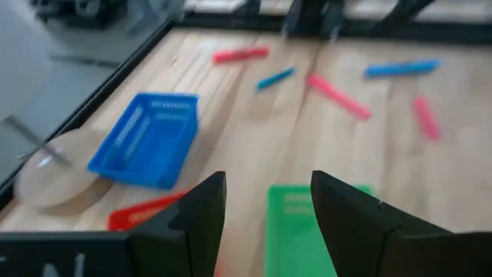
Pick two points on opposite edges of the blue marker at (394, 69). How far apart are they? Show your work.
Actual span ≈ 12.8 cm
Endpoints: (364, 72), (439, 65)
Span in the image = √((439 - 364)² + (72 - 65)²) = 75 px
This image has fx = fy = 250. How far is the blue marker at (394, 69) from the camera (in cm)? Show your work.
Distance from the camera = focal length × actual span / span in the image = 250 × 12.8 / 75 = 42.7 cm
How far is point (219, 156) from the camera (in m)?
0.387
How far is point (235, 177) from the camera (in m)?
0.361
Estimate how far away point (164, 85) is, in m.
0.513
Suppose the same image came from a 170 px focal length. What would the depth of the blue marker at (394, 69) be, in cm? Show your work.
Distance from the camera = focal length × actual span / span in the image = 170 × 12.8 / 75 = 29.0 cm
